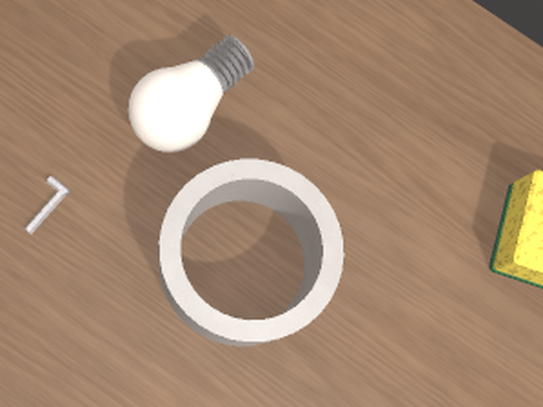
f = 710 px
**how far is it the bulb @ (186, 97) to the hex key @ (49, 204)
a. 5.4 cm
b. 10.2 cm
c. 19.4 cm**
b

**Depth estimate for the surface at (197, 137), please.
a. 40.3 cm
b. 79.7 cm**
a

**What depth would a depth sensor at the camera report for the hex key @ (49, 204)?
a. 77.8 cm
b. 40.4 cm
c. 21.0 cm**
b

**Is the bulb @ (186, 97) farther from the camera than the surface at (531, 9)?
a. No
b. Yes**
a

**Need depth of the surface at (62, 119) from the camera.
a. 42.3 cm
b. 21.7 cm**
a

